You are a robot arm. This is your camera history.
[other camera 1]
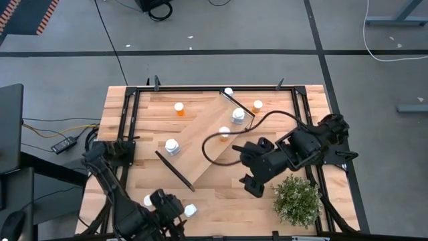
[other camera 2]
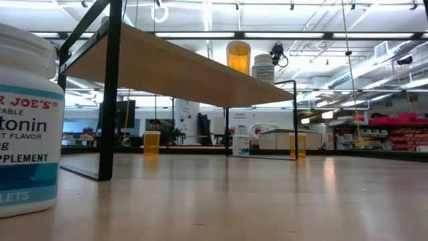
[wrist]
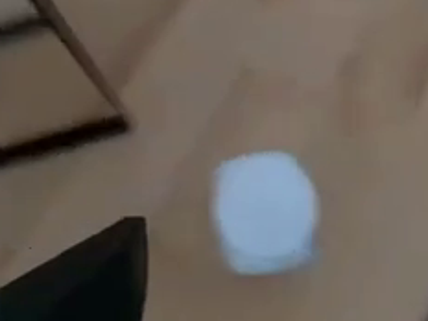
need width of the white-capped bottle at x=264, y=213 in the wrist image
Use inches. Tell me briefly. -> The white-capped bottle at x=264, y=213 in the wrist image measures 1.6 inches across.
